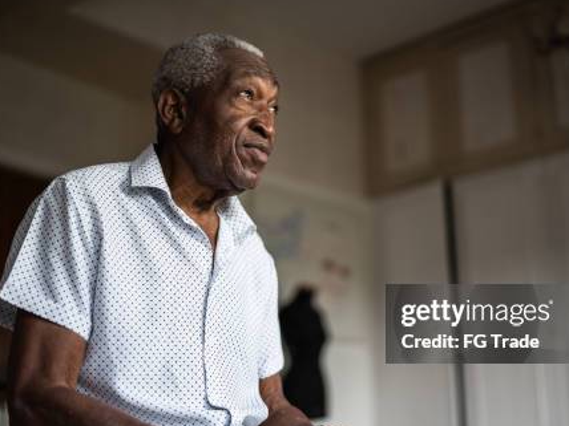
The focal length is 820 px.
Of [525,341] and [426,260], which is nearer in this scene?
[525,341]

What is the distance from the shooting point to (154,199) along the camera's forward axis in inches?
40.0

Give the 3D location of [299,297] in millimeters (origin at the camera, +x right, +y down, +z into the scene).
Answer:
(68, 377, 3616)

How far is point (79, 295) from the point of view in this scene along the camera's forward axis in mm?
885

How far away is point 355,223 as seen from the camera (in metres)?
4.15

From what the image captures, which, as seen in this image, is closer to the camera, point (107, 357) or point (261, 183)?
point (107, 357)

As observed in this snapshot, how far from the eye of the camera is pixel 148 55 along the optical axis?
3370 mm

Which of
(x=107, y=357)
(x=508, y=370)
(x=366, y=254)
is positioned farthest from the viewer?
(x=366, y=254)

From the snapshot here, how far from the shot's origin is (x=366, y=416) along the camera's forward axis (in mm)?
3878

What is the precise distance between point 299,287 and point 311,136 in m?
0.81

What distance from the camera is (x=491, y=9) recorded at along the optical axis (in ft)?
12.5

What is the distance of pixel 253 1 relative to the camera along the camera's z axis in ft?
12.4

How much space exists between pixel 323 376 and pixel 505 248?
3.22ft

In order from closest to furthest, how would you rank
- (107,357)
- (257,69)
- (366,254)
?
(107,357)
(257,69)
(366,254)

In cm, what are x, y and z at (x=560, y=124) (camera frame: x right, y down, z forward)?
(120, -39, 354)

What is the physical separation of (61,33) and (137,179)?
240 cm

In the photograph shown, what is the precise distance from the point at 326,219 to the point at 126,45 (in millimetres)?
1299

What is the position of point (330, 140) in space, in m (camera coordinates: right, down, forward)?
(0.23, -0.37, 4.15)

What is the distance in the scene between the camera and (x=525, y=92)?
369cm

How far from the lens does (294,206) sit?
3844 millimetres

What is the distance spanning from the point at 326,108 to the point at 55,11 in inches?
61.0

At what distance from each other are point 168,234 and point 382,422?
3.12 metres

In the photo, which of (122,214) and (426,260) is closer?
(122,214)
